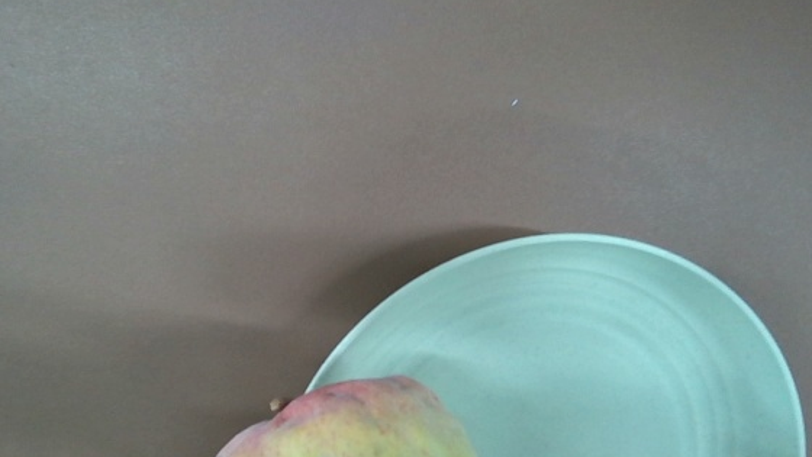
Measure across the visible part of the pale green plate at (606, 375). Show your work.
True size: about 19.7 cm
Edge pixels: (345, 337), (803, 431)
Size in pixels = sqrt((803 - 345)^2 + (431 - 337)^2) = 468 px
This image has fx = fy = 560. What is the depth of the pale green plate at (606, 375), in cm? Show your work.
Depth = focal length * true size / size in pixels = 560 * 19.7 / 468 = 23.6 cm
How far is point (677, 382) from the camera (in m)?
0.242
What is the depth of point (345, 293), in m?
0.230
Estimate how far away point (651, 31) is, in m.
0.227
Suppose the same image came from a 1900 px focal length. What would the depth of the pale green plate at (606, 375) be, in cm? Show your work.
Depth = focal length * true size / size in pixels = 1900 * 19.7 / 468 = 80.0 cm
